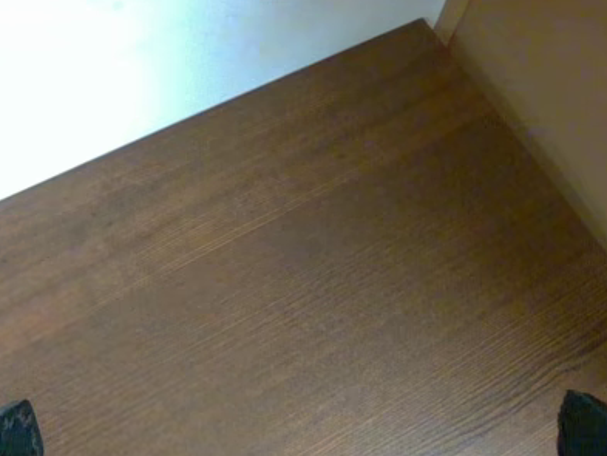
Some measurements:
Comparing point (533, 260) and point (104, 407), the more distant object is point (533, 260).
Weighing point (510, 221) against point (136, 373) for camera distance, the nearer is point (136, 373).
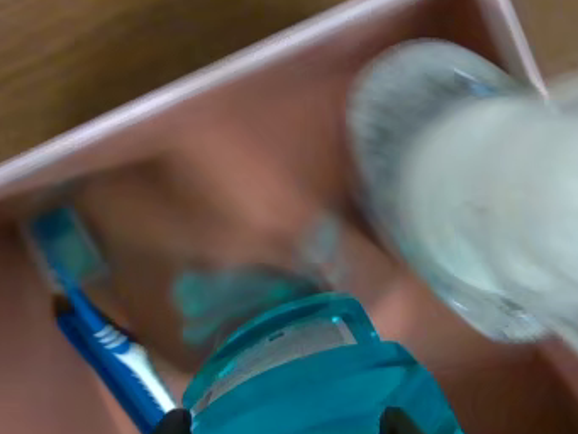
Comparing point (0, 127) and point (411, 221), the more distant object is point (0, 127).
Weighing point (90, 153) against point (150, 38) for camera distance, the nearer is point (90, 153).
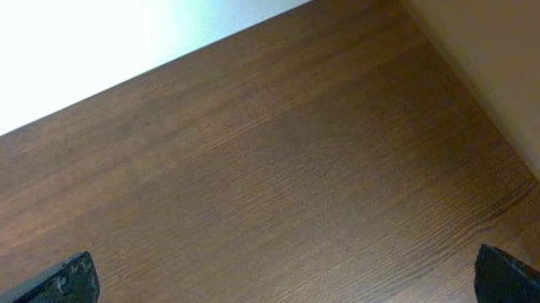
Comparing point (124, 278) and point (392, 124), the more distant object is point (392, 124).
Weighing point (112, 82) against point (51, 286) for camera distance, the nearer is point (51, 286).
